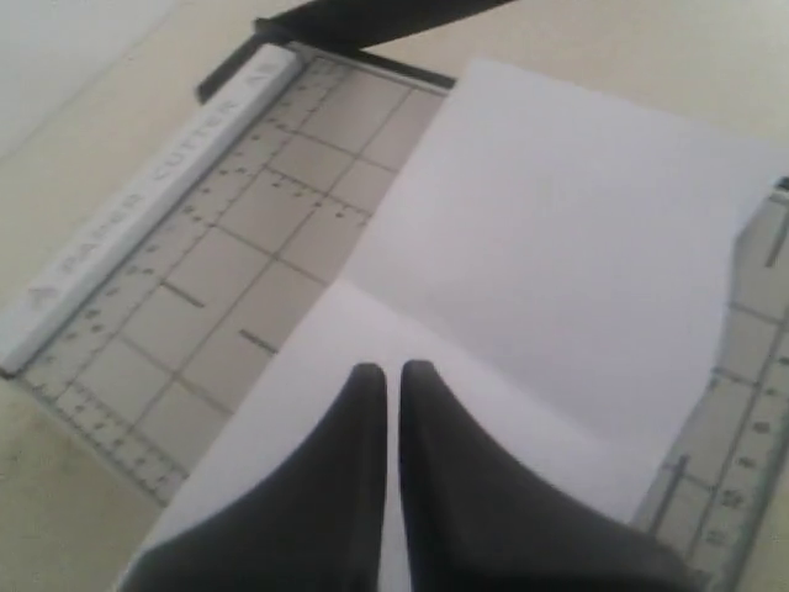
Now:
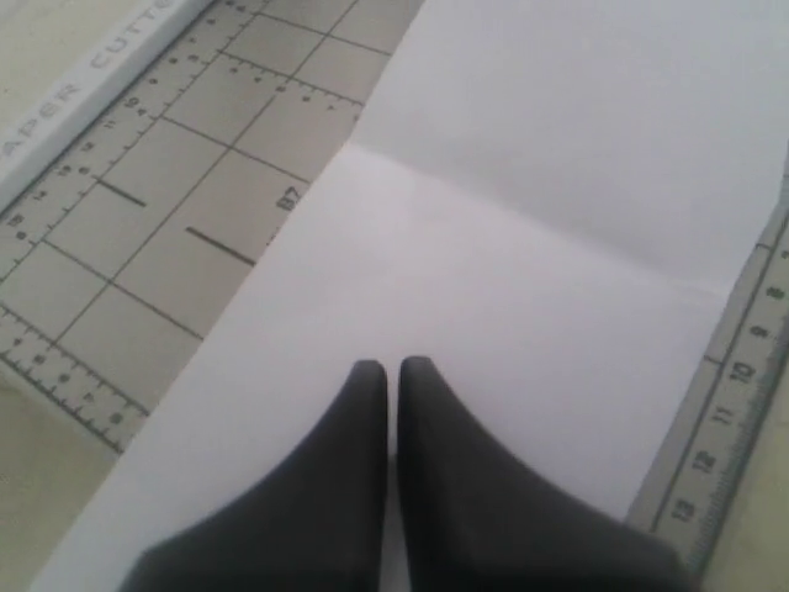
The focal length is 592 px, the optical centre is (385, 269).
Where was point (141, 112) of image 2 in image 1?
[197, 219]
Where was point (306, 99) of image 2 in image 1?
[339, 215]
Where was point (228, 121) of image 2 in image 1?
[273, 232]
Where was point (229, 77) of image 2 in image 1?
[272, 190]
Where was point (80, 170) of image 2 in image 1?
[146, 271]
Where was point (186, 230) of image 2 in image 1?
[239, 332]
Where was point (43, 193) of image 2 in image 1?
[115, 290]
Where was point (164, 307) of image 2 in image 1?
[221, 400]
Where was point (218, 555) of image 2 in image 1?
on the gripper
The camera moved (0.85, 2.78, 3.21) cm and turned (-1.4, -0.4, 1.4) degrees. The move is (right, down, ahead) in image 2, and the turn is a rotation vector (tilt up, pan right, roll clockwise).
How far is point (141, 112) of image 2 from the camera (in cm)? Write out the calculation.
In image 1: (197, 219)
Lens distortion: small
With the camera's turn undone = (197, 219) rotated by (1.4, 0.4, -1.4) degrees = (200, 209)
Disparity in y = 209 − 112 = 97 px
Pixels from centre = 209 − 269 = -60 px
Depth = (focal length × move down − pixels from centre × move ahead) ÷ disparity = (592 × 2.78 − (-60) × 3.21) ÷ 97 = (1645.76 − (-192.6)) ÷ 97 = 1838.36 ÷ 97 = 19.0 cm
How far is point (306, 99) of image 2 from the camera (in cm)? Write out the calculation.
In image 1: (339, 215)
Lens distortion: small
With the camera's turn undone = (339, 215) rotated by (1.4, 0.4, -1.4) degrees = (342, 202)
Disparity in y = 202 − 99 = 103 px
Pixels from centre = 202 − 269 = -67 px
Depth = (focal length × move down − pixels from centre × move ahead) ÷ disparity = (592 × 2.78 − (-67) × 3.21) ÷ 103 = (1645.76 − (-215.07)) ÷ 103 = 1860.83 ÷ 103 = 18.1 cm
